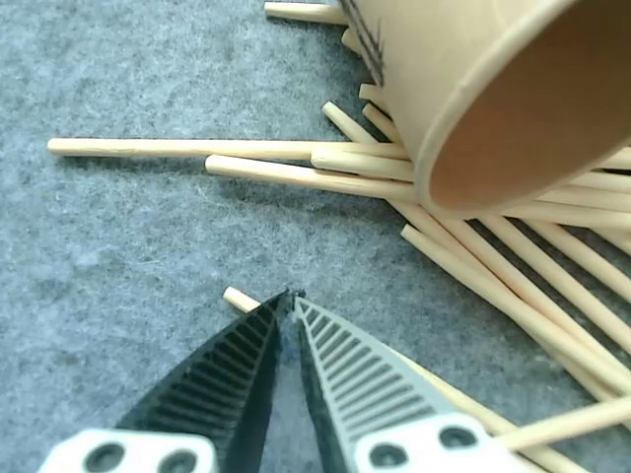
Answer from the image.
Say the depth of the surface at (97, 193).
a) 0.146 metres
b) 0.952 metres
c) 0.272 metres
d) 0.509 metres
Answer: a
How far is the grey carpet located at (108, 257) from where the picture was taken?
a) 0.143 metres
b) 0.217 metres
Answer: a
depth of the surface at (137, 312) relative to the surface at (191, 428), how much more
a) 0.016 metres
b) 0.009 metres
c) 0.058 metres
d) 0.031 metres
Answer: c
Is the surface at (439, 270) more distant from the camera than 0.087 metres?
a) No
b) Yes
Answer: b
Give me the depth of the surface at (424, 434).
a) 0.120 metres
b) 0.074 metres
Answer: b
